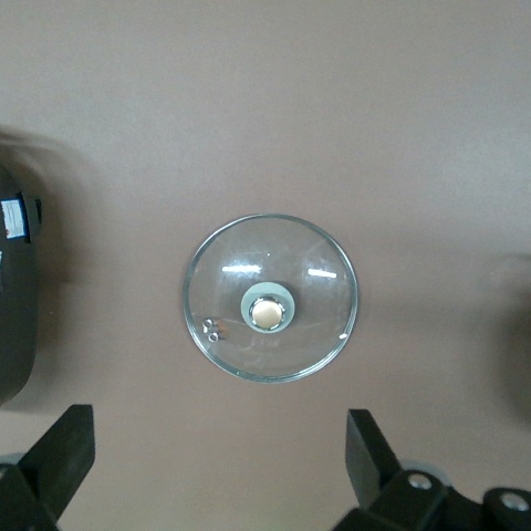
Which side of the fingers is the lid @ (270, 288) on, and how far over? Measure in cm.
3.9 cm right

Compute the distance along the gripper's forward axis from the finger tips to the lid @ (270, 288). Measure in cm.
40.5 cm

